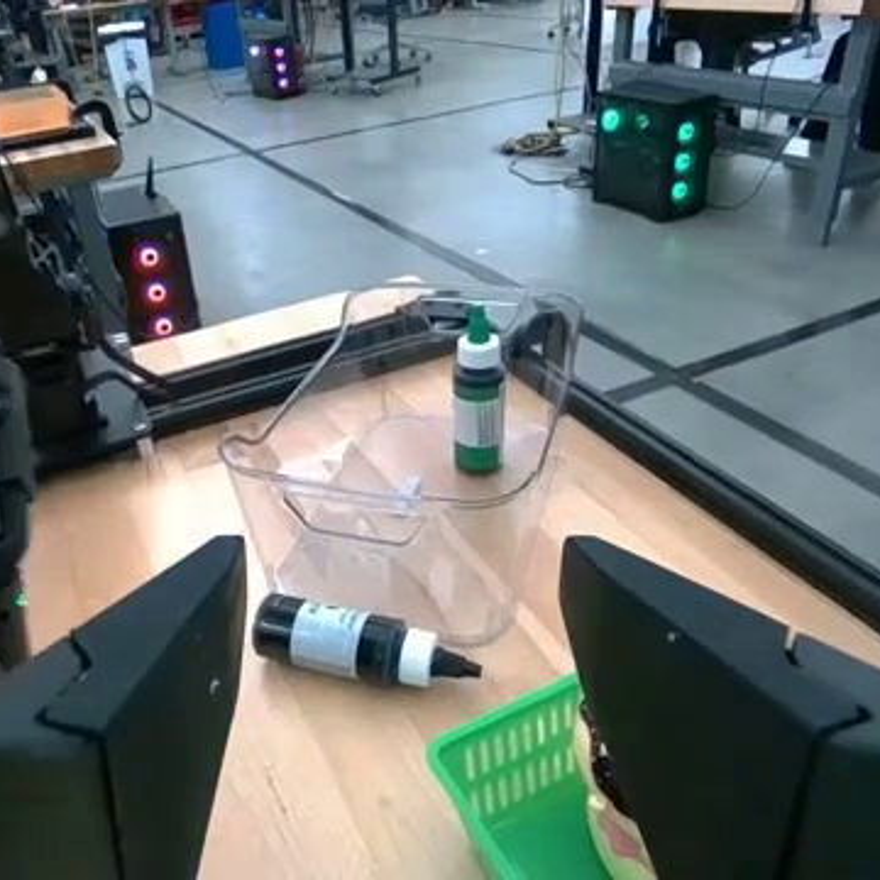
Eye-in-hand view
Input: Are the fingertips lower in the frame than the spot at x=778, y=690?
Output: no
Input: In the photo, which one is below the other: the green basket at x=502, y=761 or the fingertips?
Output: the green basket at x=502, y=761
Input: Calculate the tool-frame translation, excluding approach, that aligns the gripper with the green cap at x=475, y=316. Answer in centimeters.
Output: 7.9 centimeters to the right, 5.7 centimeters down
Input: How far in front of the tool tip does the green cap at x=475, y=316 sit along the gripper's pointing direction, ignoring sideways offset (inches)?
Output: approx. 16.8 inches
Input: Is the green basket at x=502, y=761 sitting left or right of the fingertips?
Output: right
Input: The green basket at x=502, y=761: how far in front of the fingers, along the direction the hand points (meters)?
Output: approx. 0.168 meters
